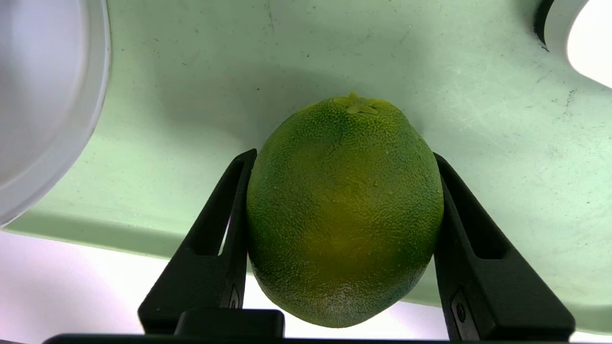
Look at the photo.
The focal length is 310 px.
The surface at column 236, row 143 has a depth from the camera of 14cm.
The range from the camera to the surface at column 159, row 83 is 12cm.
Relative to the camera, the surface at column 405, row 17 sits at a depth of 10cm.
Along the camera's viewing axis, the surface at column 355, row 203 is 8cm out.
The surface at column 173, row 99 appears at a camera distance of 13cm.
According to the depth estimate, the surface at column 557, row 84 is 11cm from the camera.
